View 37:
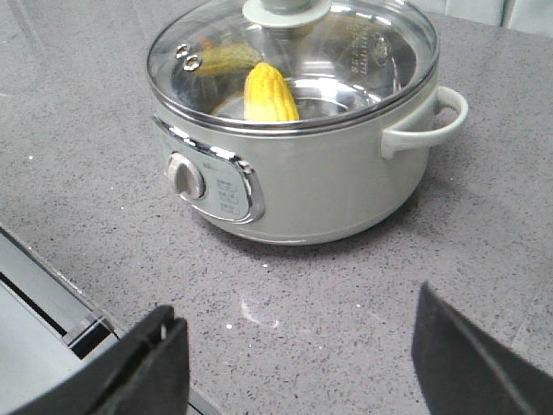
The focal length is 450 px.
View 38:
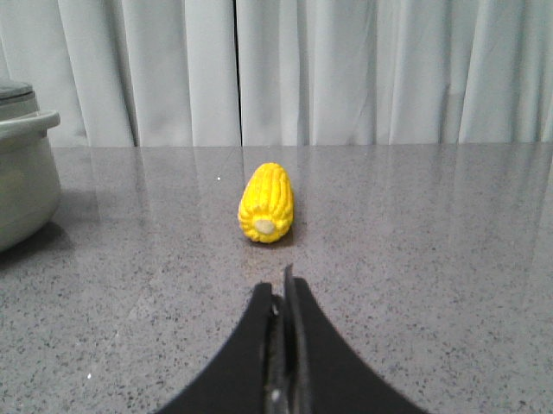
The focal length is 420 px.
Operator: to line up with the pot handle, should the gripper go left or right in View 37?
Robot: right
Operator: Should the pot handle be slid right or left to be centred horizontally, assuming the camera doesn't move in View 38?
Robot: right
